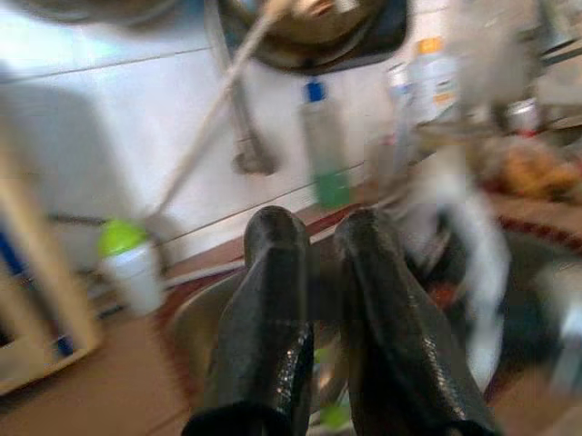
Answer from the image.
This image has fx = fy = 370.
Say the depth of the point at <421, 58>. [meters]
0.631m.

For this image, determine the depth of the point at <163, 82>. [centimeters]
47.3cm.

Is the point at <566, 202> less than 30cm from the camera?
No.

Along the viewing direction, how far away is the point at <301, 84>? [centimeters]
59.2cm.

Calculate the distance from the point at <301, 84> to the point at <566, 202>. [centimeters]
41.4cm.

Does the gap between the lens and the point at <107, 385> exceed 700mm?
No.

